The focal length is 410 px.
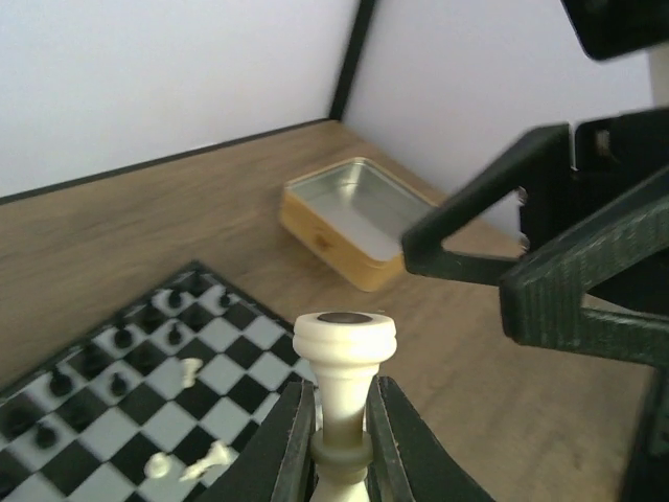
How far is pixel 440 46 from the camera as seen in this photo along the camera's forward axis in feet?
2.396

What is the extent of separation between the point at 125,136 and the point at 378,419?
0.638 meters

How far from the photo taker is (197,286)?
0.444m

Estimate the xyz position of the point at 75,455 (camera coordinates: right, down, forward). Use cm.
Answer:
(-19.9, 15.2, 30.6)

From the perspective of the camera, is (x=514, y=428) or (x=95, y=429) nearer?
(x=95, y=429)

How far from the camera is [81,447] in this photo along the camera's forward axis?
311 millimetres

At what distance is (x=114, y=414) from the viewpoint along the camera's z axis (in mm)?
334

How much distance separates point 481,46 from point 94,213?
64.9 cm

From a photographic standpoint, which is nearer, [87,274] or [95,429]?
[95,429]

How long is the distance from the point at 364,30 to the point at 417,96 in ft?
0.549

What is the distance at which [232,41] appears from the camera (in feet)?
2.053

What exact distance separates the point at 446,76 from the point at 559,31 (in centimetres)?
19.1

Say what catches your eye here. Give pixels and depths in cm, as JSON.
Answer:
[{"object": "tin", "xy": [361, 219], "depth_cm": 65.0}]

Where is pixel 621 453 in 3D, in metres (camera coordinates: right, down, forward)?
(0.318, 0.223, 0.455)

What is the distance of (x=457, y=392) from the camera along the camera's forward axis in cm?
45.8

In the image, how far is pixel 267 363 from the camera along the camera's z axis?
405 mm

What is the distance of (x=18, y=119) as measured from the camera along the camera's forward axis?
1.551 ft

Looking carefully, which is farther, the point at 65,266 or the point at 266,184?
the point at 266,184
